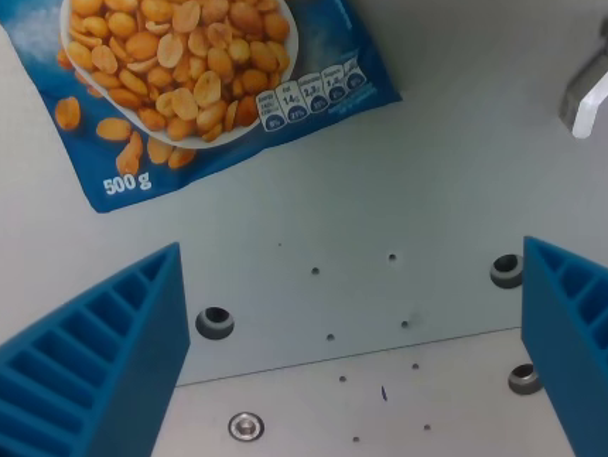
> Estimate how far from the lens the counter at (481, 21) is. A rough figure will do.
approximately 415 mm
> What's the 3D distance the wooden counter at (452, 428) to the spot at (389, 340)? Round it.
I don't see the wooden counter anywhere in the frame.
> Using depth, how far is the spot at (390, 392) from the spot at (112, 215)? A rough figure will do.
approximately 198 mm
